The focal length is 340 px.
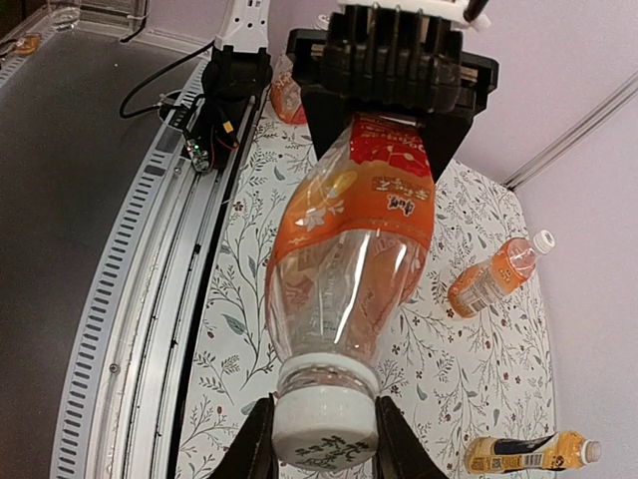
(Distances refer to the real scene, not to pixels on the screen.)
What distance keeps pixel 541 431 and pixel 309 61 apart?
73.5 cm

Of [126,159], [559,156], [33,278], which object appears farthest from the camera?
[559,156]

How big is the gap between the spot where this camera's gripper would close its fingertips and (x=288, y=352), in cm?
2.1

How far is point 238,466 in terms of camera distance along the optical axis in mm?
59

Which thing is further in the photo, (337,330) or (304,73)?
(304,73)

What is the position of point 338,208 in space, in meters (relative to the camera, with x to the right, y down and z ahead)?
(0.006, -0.010, 0.119)

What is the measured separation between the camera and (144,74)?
1.629 feet

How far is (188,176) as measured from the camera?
17.64 inches

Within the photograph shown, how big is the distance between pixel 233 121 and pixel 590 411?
2.835ft

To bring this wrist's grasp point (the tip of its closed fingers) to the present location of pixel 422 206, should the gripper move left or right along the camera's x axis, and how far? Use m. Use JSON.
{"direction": "right", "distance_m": 0.034}

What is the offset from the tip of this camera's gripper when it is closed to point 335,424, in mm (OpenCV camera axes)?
(2, -7, -20)

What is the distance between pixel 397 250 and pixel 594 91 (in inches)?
33.57

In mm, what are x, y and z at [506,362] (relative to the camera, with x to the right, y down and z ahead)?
(346, 232, 538)

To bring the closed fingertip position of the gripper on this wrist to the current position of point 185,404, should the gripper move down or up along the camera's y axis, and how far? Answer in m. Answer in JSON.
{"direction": "down", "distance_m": 0.130}

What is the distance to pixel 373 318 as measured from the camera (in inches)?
4.13

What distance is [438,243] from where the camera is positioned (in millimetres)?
594

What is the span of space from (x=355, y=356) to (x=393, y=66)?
3.03 inches

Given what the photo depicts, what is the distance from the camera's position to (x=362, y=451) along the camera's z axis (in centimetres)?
7.7

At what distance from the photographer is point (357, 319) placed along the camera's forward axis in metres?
0.10

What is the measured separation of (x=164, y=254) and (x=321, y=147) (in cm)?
30.6

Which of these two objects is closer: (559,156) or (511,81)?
(511,81)

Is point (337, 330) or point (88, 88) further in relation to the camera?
point (88, 88)

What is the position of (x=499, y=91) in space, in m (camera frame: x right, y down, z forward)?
(0.399, -0.325, 0.635)

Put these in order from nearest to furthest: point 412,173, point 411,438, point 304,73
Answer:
point 411,438 < point 412,173 < point 304,73

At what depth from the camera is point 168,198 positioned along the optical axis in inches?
16.55

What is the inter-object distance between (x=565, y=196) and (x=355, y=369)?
86.5 centimetres

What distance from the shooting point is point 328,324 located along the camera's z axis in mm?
99
